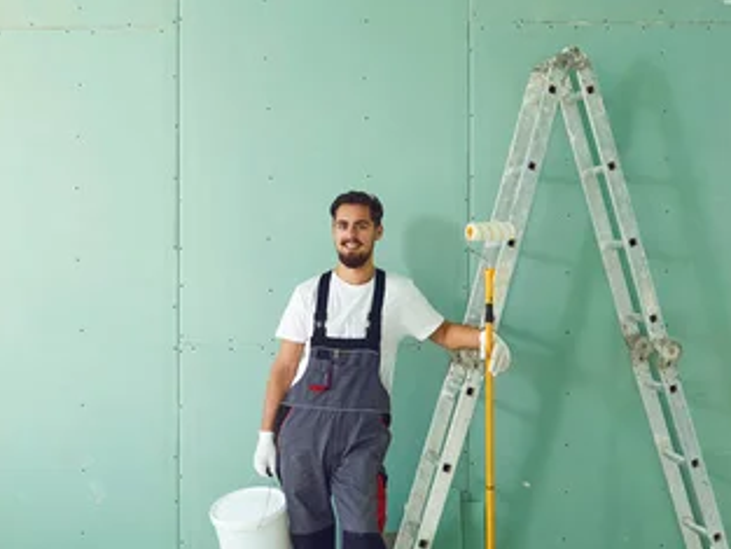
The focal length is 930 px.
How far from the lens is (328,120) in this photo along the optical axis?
135 inches

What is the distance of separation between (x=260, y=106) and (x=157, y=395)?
3.73ft

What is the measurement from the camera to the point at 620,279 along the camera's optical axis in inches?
131

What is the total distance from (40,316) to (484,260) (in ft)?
5.37

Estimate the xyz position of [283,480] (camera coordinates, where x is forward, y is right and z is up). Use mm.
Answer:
(3067, -270, -669)

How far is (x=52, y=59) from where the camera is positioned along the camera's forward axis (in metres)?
3.37

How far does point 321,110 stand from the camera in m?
3.42

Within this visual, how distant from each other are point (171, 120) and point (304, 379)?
1092 millimetres

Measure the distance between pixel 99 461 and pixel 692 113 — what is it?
253 centimetres

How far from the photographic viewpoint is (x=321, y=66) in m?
3.41

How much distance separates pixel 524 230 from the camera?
3255 millimetres

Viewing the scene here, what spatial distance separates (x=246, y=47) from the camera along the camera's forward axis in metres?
3.39

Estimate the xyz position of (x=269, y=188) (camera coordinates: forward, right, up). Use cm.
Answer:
(341, -36, 32)

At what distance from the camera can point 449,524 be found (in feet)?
11.0

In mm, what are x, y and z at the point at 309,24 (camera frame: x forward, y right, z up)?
(3401, -208, 923)

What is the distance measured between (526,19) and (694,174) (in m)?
0.83

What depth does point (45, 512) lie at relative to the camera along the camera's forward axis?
3423mm

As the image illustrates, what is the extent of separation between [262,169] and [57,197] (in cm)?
78
